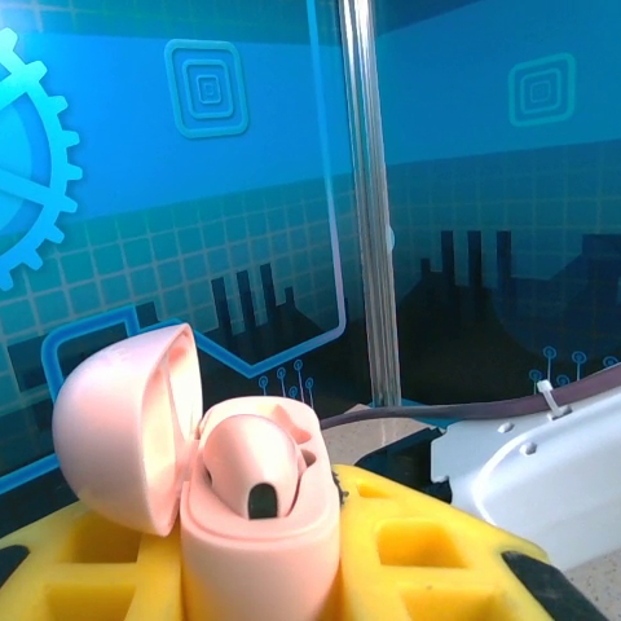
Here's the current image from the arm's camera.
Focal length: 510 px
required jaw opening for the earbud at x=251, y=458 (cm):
1.3
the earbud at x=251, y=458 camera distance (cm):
6.0
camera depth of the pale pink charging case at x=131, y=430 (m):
0.056
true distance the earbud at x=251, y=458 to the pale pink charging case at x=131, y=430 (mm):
15
